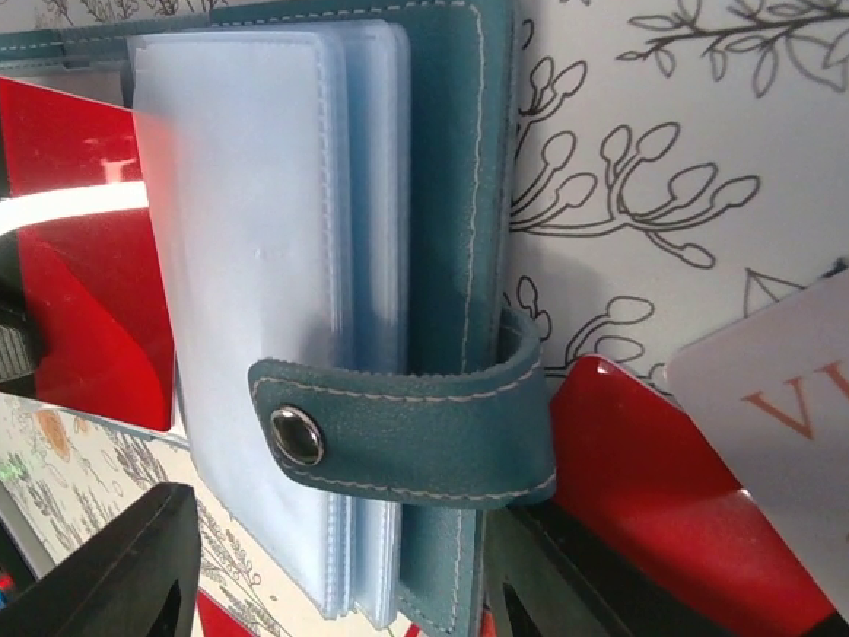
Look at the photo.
end-effector offset to the red card at (22,140) = left: 2.5 inches, up: 1.8 inches and forward: 1.9 inches
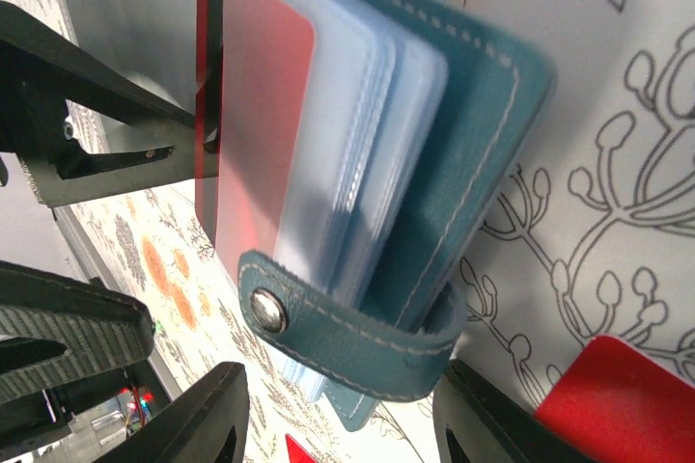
end-effector offset to the card holder at (376,344) = right: 0.2 inches, up: 1.1 inches and back: 0.7 inches
